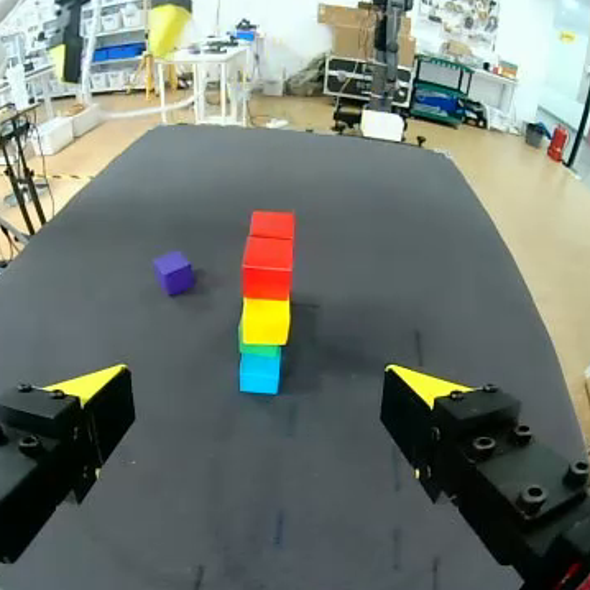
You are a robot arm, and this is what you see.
Q: For a person standing where the camera is and facing the same way, which hand, left or right, is nearer to the purple cube at x=173, y=270?
A: left
Q: If the purple cube at x=173, y=270 were put where the centred yellow cube at x=265, y=318 is and the centred yellow cube at x=265, y=318 where the purple cube at x=173, y=270 is, would the centred yellow cube at x=265, y=318 be moving toward the camera?
A: no
Q: If a tool sweeps the centred yellow cube at x=265, y=318 rightward in the camera image, does the centred yellow cube at x=265, y=318 get closer to the purple cube at x=173, y=270?
A: no
